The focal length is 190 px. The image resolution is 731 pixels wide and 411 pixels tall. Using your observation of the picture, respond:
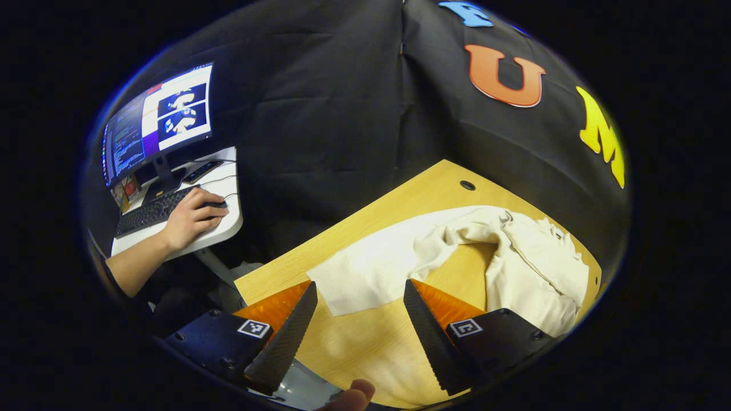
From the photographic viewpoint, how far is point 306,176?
29.56 inches

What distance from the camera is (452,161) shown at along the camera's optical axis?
637mm

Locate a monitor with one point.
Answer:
(156, 123)

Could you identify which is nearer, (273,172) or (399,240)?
(399,240)

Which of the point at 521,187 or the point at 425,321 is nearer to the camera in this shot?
the point at 425,321

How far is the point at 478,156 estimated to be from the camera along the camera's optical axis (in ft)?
1.780

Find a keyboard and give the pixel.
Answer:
(151, 210)

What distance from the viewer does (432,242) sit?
280mm

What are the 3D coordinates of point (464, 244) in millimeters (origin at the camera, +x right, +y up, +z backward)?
(191, -75, -306)

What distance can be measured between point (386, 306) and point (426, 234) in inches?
6.07

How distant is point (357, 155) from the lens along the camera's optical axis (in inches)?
29.39

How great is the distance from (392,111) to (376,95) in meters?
0.101

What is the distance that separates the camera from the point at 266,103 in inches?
19.12

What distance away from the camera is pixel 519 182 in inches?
18.05

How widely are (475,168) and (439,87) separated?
372 millimetres

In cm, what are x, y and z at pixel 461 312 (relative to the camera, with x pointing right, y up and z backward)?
(6.0, -7.2, -8.4)

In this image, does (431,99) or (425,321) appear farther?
(431,99)

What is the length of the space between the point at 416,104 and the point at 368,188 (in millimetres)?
495

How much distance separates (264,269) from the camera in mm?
229
